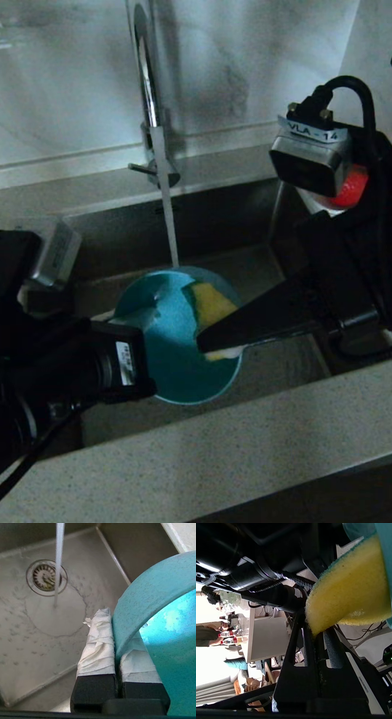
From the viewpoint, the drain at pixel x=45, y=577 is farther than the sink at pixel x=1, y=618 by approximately seven centimetres.
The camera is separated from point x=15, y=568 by fifty centimetres.
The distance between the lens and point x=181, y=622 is eighteen centimetres.
